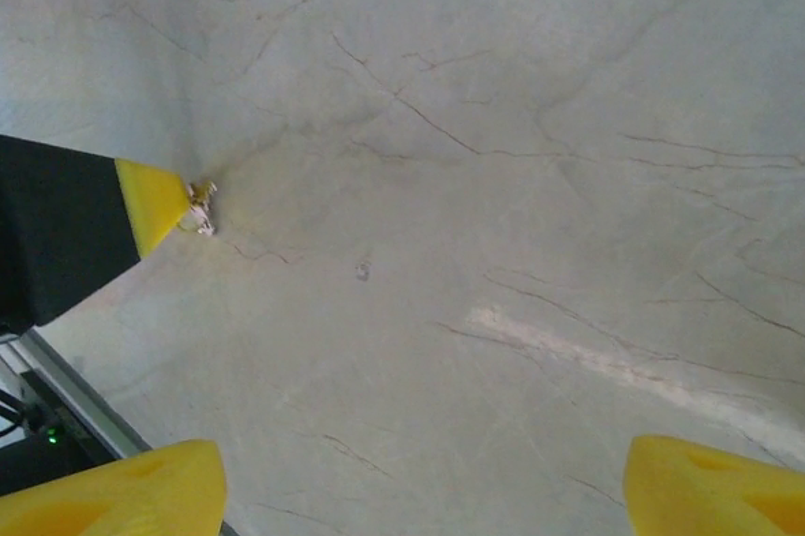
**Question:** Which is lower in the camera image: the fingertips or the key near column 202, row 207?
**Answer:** the fingertips

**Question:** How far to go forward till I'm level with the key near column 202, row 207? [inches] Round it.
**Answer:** 5 in

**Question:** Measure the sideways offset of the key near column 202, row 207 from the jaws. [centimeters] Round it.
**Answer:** 9 cm to the left

